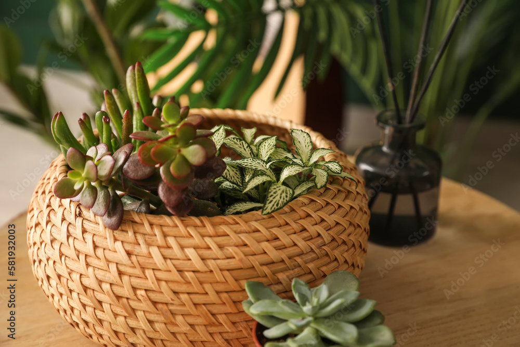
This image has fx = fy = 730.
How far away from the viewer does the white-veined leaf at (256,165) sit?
Around 480 mm
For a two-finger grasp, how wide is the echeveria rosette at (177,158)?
Around 63 mm
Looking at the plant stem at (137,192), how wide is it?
Around 6 mm
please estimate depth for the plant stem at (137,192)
Around 471 mm
